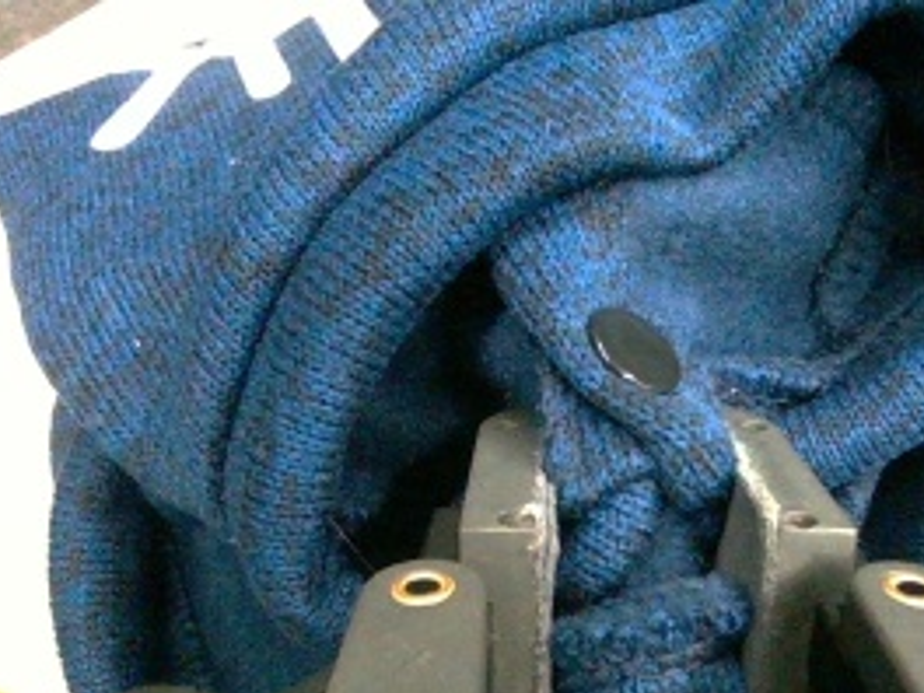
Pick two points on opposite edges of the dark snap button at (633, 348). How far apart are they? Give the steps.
Actual span: about 1.3 cm
Endpoints: (590, 319), (677, 378)
Apparent span = sqrt((677 - 590)^2 + (378 - 319)^2) = 105 px
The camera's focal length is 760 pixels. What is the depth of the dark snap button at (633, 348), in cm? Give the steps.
Distance = focal length * actual span / apparent span = 760 * 1.3 / 105 = 9.4 cm
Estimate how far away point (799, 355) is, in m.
0.112
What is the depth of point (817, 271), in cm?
11.0
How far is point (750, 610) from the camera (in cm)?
8.3
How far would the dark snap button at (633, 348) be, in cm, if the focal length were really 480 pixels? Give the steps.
Distance = focal length * actual span / apparent span = 480 * 1.3 / 105 = 5.9 cm
